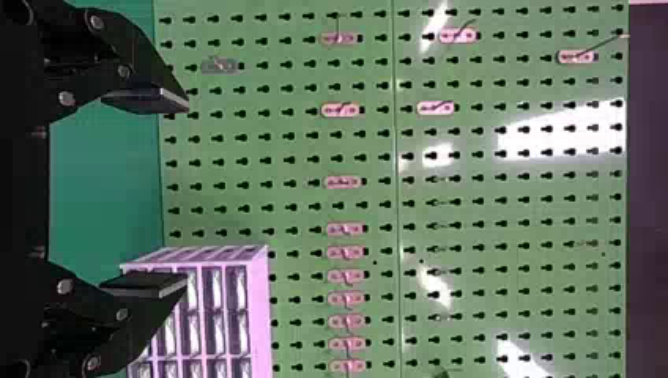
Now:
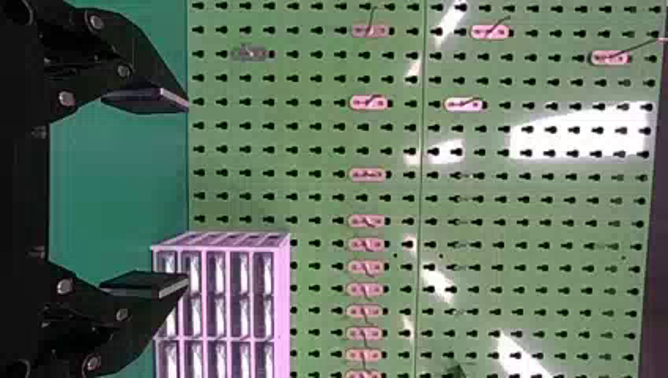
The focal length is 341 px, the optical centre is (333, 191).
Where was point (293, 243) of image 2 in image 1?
[271, 255]
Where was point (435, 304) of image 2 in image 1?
[418, 311]
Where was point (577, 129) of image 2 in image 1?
[550, 128]
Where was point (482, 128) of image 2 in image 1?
[456, 131]
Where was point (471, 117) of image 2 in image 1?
[444, 120]
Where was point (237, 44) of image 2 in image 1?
[205, 58]
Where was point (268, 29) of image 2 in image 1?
[237, 41]
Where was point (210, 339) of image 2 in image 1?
[184, 358]
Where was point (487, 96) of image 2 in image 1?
[459, 99]
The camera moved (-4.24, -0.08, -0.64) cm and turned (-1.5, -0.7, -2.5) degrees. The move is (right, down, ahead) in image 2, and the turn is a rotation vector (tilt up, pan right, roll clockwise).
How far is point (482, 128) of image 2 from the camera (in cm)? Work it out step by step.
Same point in image 1: (456, 131)
Lens distortion: small
With the camera's turn undone = (456, 131) rotated by (1.5, 0.7, 2.5) degrees = (464, 127)
Disparity in x = 464 - 482 = -18 px
Pixels from centre = 464 - 333 = 131 px
Depth = (focal length * move right - pixels from centre * move ahead) / disparity = (341 * (-4.24) - 131 * (-0.64)) / (-18) = (-1445.84 - (-83.84)) / (-18) = -1362 / (-18) = 75.7 cm
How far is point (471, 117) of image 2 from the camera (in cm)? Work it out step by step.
Same point in image 1: (444, 120)
Lens distortion: small
With the camera's turn undone = (444, 120) rotated by (1.5, 0.7, 2.5) degrees = (452, 115)
Disparity in x = 452 - 471 = -19 px
Pixels from centre = 452 - 333 = 119 px
Depth = (focal length * move right - pixels from centre * move ahead) / disparity = (341 * (-4.24) - 119 * (-0.64)) / (-19) = (-1445.84 - (-76.16)) / (-19) = -1369.68 / (-19) = 72.1 cm
